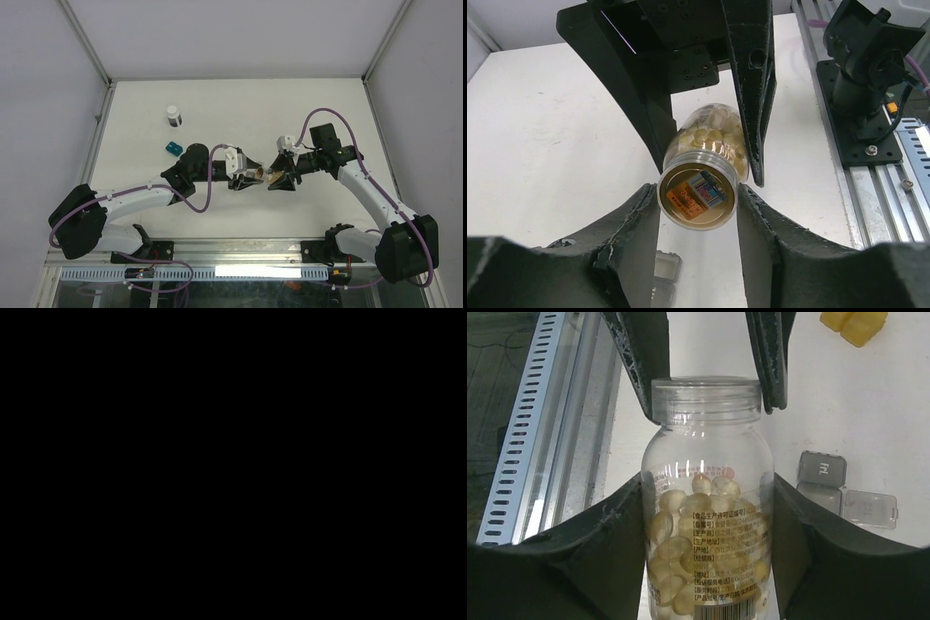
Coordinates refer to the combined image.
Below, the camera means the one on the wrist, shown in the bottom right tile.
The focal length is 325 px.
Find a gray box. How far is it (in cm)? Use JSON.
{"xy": [823, 476], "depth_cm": 27.8}
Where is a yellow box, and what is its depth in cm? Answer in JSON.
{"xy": [856, 316], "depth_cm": 33.4}
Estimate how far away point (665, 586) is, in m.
0.112
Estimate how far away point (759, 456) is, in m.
0.113
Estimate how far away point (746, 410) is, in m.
0.106
